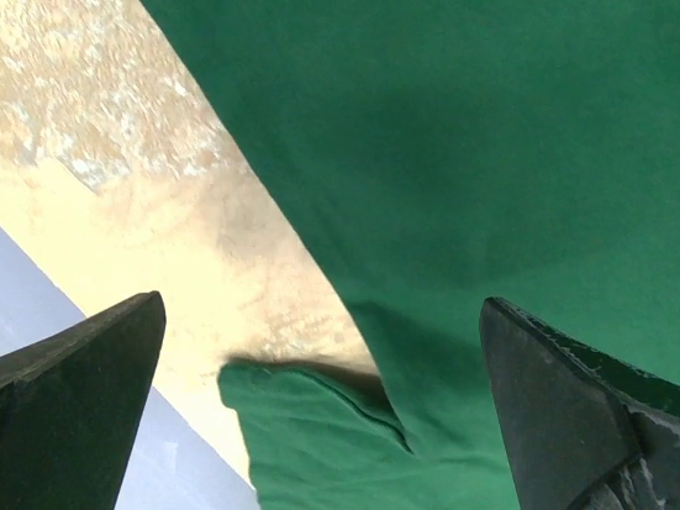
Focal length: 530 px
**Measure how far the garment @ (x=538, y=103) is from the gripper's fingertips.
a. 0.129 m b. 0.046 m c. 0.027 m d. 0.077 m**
d

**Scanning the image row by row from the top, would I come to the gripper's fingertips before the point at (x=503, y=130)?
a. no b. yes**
a

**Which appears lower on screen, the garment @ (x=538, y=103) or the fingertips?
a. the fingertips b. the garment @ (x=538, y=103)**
a

